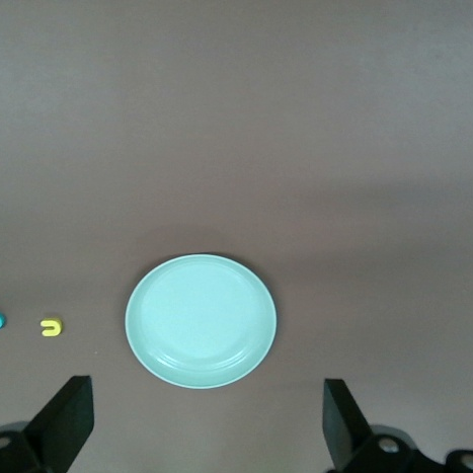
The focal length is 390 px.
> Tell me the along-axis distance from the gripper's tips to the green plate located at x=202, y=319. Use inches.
14.4 in
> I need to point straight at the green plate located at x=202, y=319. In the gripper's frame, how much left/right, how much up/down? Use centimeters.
left by 3.4 cm / down by 8.6 cm
